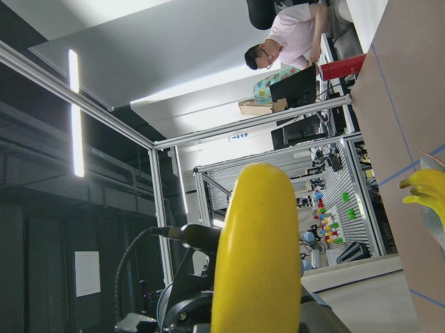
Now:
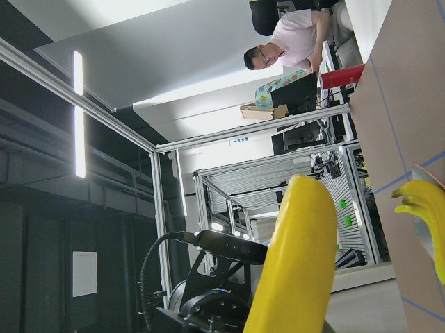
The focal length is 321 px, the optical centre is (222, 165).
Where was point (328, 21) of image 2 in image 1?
[326, 13]
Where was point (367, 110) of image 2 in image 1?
[370, 100]
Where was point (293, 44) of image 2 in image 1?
[291, 39]
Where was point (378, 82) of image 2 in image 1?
[381, 70]
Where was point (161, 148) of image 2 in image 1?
[160, 145]
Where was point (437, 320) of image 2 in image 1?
out of view
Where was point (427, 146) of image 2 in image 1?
[435, 135]
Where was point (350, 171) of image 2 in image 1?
[352, 164]
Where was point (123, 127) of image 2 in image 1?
[121, 125]
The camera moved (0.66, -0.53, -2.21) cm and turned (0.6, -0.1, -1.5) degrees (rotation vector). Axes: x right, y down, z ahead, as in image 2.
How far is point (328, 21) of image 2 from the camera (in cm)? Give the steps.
In image 1: (326, 13)
Lens distortion: small
Corrected for the turn = (326, 13) rotated by (-0.6, 0.1, 1.5) degrees = (330, 20)
Parallax in x = 330 - 328 = 2 px, too small to triangulate
Estimated depth ~ 233.4 cm
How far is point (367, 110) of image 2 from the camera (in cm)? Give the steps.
In image 1: (370, 100)
Lens distortion: small
Corrected for the turn = (370, 100) rotated by (-0.6, 0.1, 1.5) degrees = (372, 107)
Parallax in x = 372 - 367 = 5 px, too small to triangulate
Estimated depth ~ 116.4 cm
